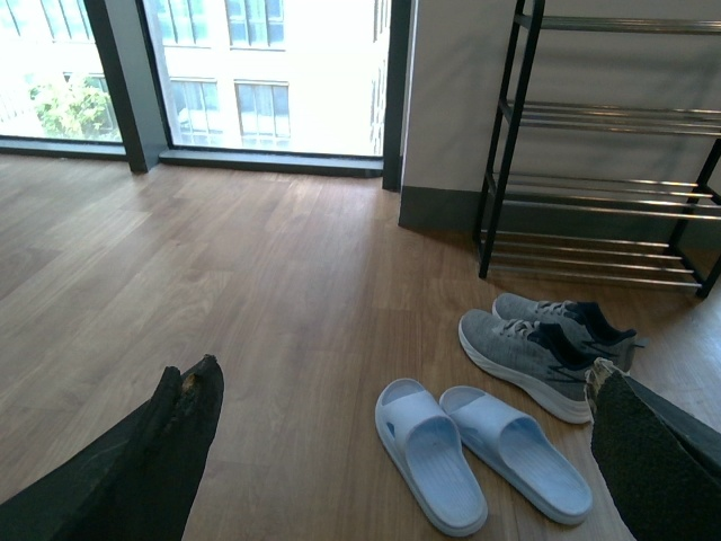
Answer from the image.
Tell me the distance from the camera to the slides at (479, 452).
About 61.2 centimeters.
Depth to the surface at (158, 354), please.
I'd say 77.1 centimeters.
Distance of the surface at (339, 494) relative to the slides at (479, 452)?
Approximately 19.7 centimeters.
